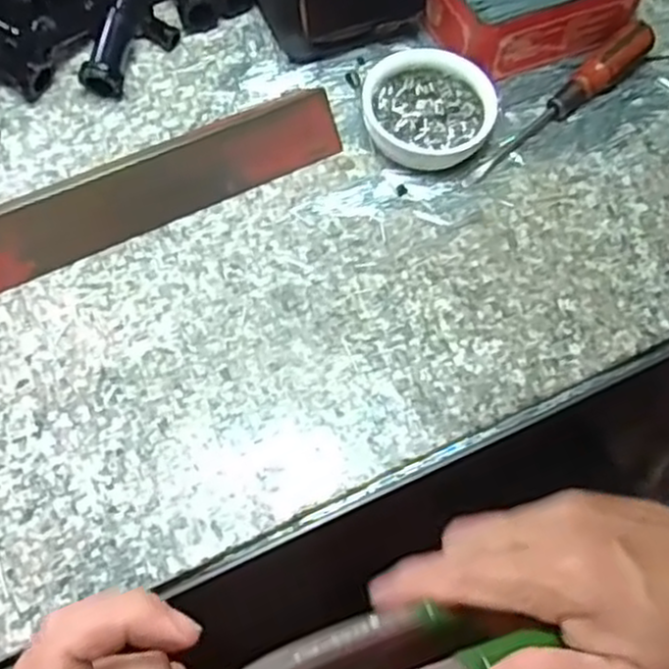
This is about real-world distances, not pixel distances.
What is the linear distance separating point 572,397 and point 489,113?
0.163 meters

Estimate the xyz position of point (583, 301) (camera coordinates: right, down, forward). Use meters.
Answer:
(0.130, -0.018, 0.403)

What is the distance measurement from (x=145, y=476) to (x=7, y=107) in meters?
0.236

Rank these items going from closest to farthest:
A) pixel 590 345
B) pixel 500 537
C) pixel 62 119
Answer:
pixel 500 537 < pixel 590 345 < pixel 62 119

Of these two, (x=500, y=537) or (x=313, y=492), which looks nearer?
(x=500, y=537)

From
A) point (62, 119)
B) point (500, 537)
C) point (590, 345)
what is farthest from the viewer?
point (62, 119)

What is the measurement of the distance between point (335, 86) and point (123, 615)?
0.326 m

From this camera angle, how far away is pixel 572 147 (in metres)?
0.446

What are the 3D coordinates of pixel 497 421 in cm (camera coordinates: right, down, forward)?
(7.8, 4.1, 37.3)

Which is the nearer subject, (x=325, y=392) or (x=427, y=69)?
(x=325, y=392)

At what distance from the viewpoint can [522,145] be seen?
1.461 feet

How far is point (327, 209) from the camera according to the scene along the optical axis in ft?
1.376

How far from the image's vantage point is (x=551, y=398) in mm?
381

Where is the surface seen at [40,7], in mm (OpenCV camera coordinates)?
(-171, -191, 447)

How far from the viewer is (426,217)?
1.379 feet

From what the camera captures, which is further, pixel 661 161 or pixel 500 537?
pixel 661 161

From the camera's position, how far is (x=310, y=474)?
1.167ft

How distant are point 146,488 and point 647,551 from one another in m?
0.208

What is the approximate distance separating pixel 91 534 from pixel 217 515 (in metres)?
0.054

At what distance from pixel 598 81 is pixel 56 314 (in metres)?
0.329

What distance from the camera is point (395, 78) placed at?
0.444 m

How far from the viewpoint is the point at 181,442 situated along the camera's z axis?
1.180 ft

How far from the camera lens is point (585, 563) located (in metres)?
0.267
